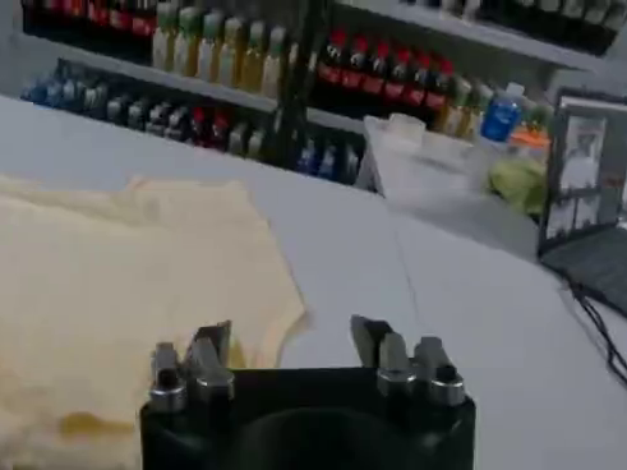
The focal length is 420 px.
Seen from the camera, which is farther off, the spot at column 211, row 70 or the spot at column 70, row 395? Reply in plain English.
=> Of the pair the spot at column 211, row 70 and the spot at column 70, row 395, the one farther out is the spot at column 211, row 70.
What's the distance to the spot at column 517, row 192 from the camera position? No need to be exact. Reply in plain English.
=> The depth of the spot at column 517, row 192 is 88 cm.
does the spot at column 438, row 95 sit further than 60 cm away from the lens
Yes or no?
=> yes
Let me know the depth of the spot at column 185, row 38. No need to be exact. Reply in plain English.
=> Along the camera's viewing axis, the spot at column 185, row 38 is 131 cm out.
